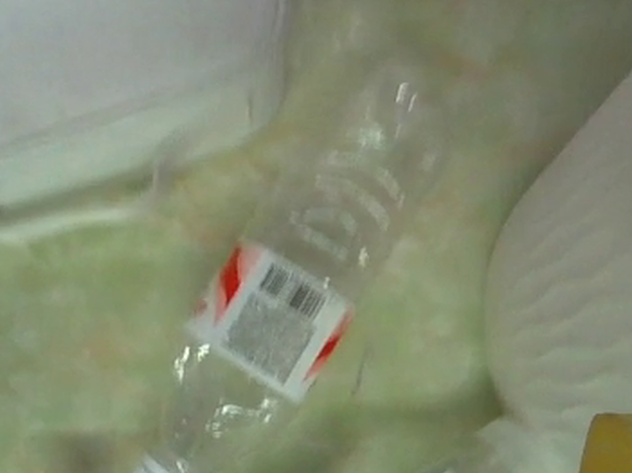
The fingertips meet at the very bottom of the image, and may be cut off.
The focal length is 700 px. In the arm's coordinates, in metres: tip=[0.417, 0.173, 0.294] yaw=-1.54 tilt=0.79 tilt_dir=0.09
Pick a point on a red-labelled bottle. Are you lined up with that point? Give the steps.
Red-labelled bottle: pixel (283, 319)
Going straight down, the gripper lands at: (290, 447)
Gap right in the image ≈ 0.001 m
Gap up in the image ≈ 0.052 m
Image right, in the arm's axes = (cos(yaw), sin(yaw)) = (cos(-1.54), sin(-1.54)) = (0.031, -1.000)
Image up, in the arm's axes = (-sin(yaw), cos(yaw)) = (1.000, 0.031)
Move = gap right × image right + gap up × image up = 0.001 × (0.031, -1.000) + 0.052 × (1.000, 0.031) = (0.052, 0.001) m
Goal = tip + move = (0.417, 0.173) + (0.052, 0.001) = (0.469, 0.174) m
Distance to move = √(0.052² + 0.001²) = 0.052 m
Lined up (within 0.02 m)? 0.052 ≥ 0.02, so no
